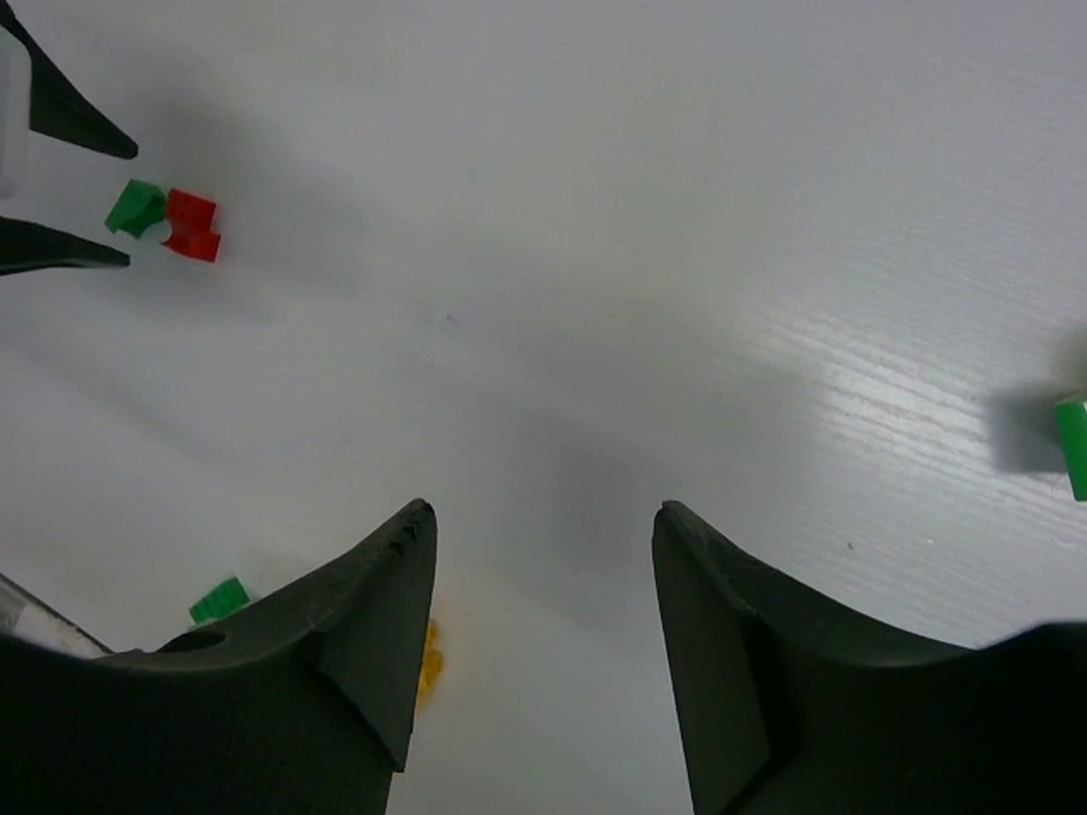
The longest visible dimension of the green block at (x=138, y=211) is 3 cm.
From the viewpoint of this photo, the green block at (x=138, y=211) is 36 cm away.
